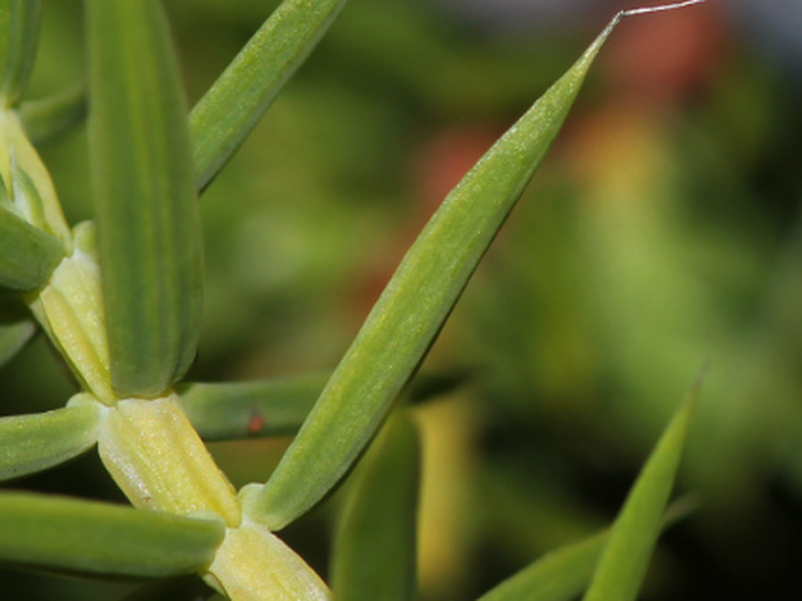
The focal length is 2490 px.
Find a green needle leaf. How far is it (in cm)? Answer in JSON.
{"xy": [411, 309], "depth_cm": 4.3}
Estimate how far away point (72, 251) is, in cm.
4.4
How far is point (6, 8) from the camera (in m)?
0.044
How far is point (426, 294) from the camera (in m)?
0.043
